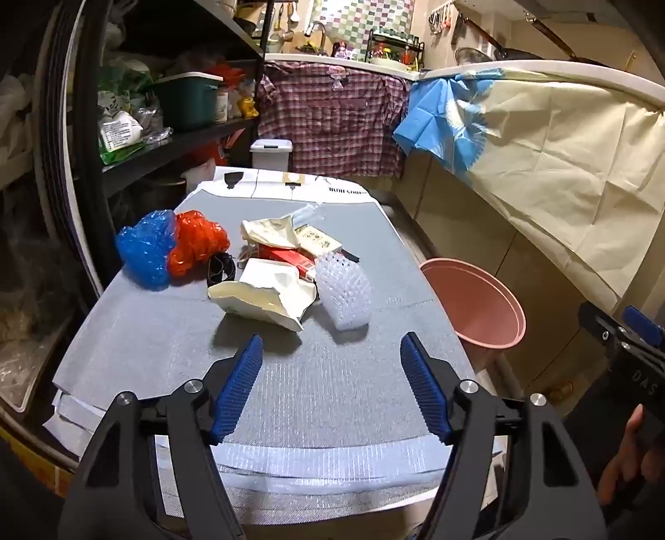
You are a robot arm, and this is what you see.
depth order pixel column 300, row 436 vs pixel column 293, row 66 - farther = Pixel column 293, row 66
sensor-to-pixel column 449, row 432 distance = 5.9 centimetres
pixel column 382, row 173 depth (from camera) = 137.3 centimetres
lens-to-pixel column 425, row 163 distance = 104.2 centimetres
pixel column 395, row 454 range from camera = 17.2 centimetres
